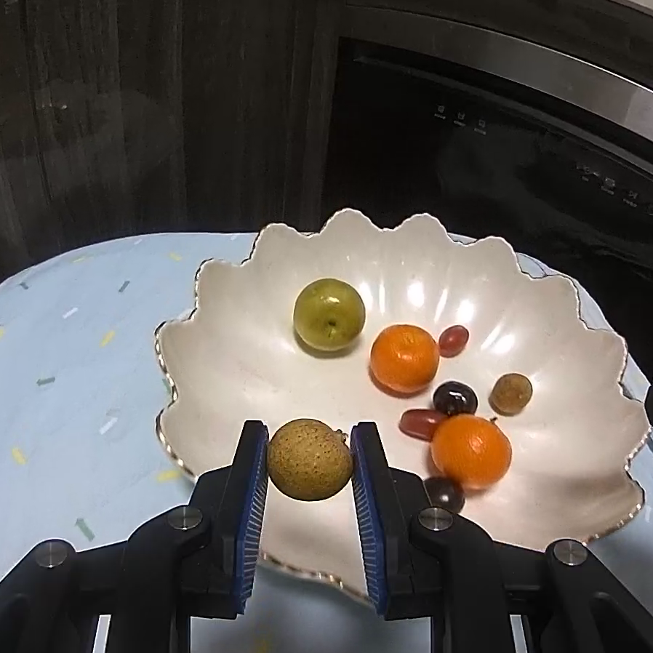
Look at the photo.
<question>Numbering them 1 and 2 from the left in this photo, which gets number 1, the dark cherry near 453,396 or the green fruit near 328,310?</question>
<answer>the green fruit</answer>
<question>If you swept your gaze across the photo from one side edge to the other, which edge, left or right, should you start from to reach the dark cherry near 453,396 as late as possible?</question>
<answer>left</answer>
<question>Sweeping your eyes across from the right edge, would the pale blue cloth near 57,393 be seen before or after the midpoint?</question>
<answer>after</answer>
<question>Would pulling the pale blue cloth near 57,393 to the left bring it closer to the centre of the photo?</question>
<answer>no</answer>
